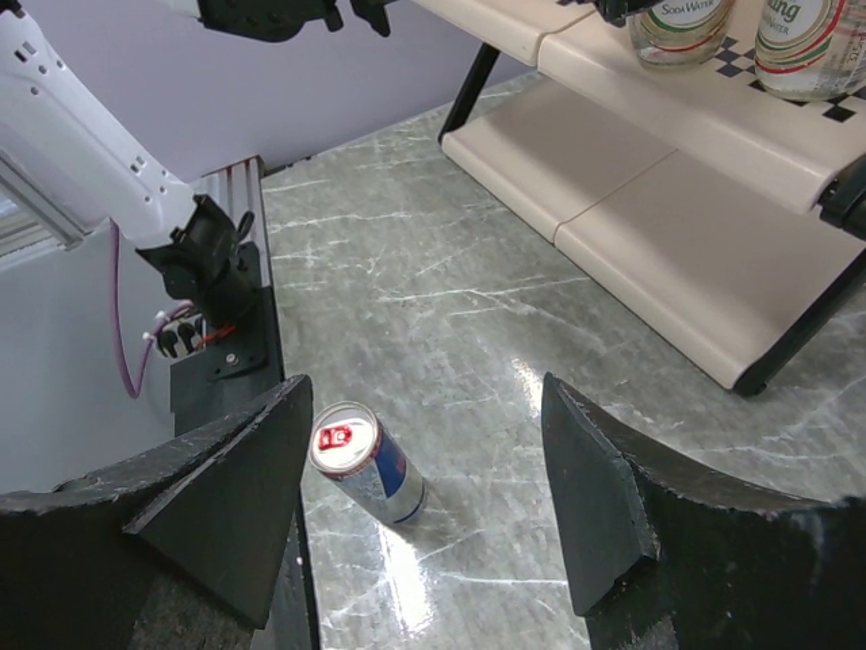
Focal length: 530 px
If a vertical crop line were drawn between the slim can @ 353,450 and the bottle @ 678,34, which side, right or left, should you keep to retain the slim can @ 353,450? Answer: left
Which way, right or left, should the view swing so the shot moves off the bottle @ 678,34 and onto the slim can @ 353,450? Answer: left
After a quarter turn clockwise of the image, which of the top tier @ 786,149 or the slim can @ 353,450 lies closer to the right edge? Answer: the top tier
